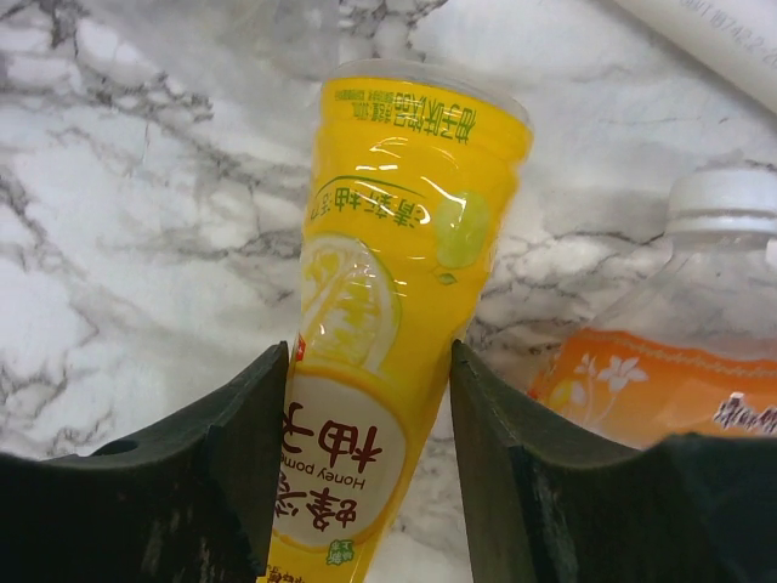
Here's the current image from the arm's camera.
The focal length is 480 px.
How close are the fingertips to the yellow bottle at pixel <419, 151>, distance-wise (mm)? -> 64 mm
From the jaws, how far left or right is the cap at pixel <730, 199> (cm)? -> right: 11 cm
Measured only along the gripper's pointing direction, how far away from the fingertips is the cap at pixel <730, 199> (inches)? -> 1 in
